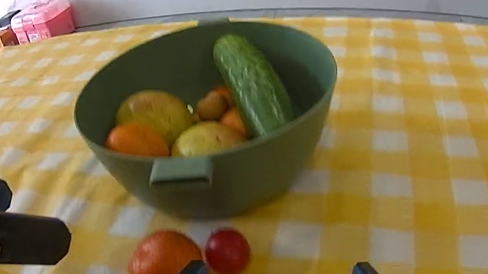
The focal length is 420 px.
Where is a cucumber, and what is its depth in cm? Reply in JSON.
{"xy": [260, 95], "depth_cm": 28.1}
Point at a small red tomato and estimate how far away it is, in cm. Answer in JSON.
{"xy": [226, 250], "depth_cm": 24.6}
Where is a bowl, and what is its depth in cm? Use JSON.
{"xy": [230, 182], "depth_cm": 24.1}
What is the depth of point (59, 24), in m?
1.717
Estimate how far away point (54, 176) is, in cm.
34.1
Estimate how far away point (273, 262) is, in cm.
26.1
